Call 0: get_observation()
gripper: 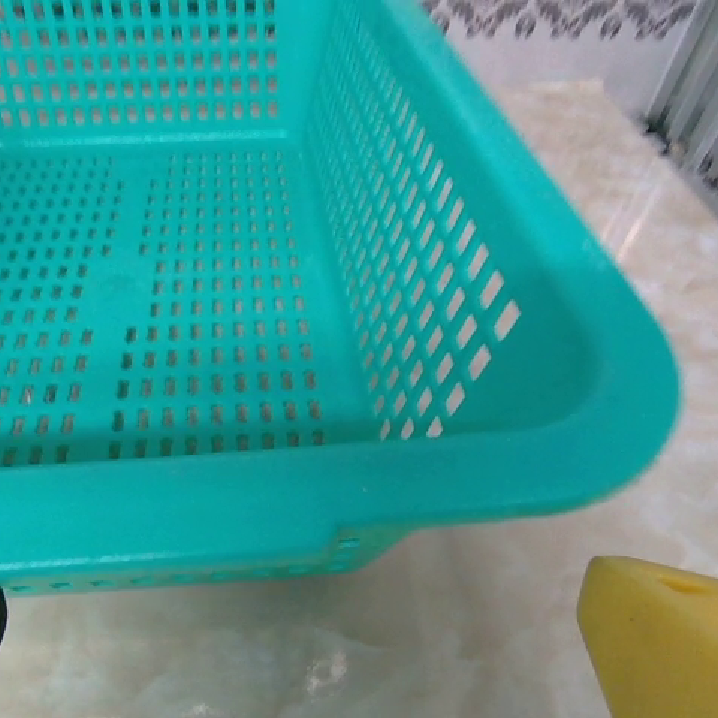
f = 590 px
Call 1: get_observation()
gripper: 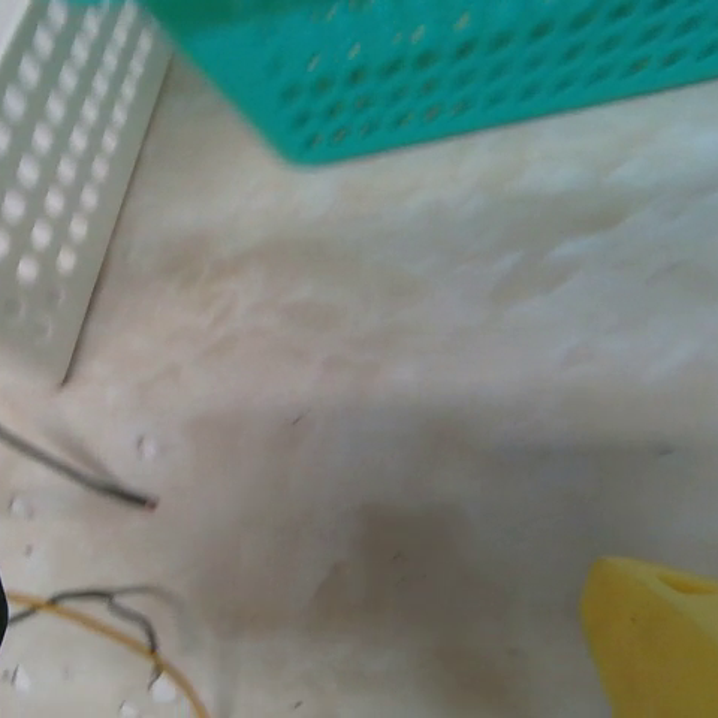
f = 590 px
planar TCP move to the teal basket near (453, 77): right: 54 millimetres, then up: 74 millimetres
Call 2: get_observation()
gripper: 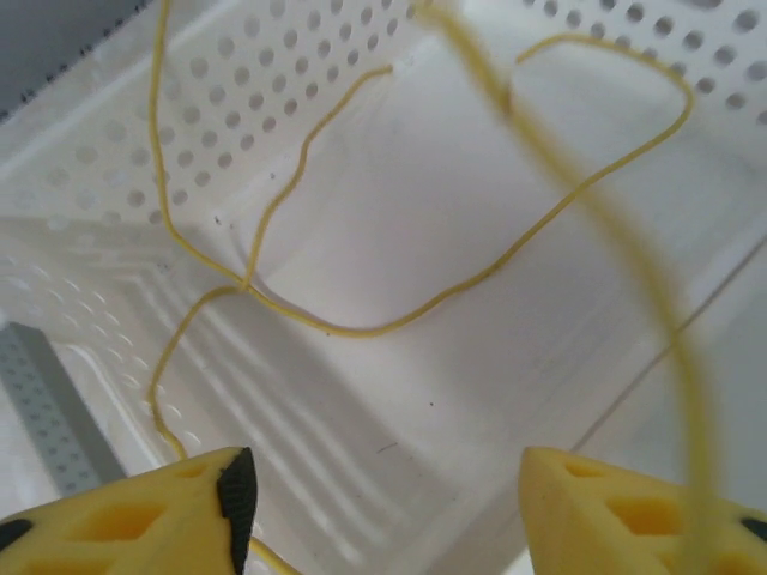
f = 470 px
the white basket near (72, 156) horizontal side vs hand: left
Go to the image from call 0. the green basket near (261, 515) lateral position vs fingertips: left: 4 millimetres
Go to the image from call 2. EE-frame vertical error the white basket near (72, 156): up: 40 millimetres
